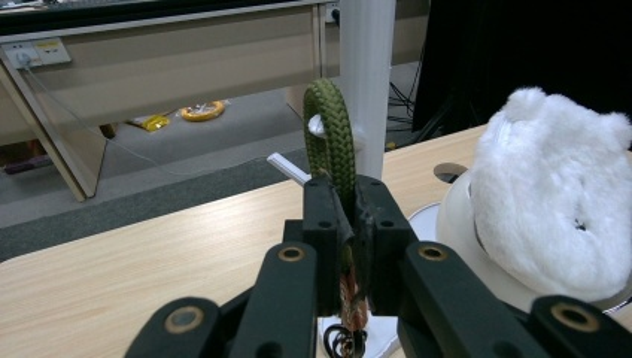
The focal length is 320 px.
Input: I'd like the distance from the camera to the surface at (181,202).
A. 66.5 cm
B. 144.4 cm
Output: B.
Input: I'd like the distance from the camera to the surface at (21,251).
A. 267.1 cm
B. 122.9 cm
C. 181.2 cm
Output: B.
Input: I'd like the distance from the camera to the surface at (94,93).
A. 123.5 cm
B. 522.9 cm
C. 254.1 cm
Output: A.
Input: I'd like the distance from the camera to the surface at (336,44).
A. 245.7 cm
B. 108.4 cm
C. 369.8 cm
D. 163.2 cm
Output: D.
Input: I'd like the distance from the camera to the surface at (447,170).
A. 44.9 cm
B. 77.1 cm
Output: A.
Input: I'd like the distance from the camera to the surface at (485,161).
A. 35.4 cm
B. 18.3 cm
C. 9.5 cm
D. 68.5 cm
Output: B.
